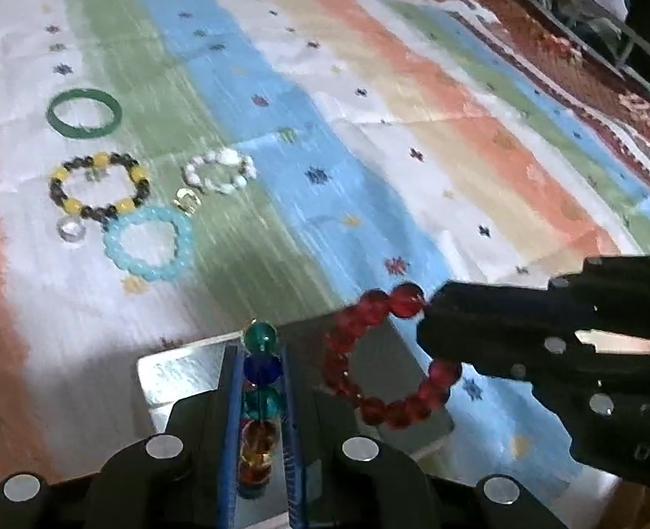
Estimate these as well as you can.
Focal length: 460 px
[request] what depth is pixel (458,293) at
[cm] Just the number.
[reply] 16
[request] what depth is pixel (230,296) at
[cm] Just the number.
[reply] 31
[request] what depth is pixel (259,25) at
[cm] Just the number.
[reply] 59
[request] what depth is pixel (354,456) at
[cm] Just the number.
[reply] 8
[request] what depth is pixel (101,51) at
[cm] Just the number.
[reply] 45
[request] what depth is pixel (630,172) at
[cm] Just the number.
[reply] 72
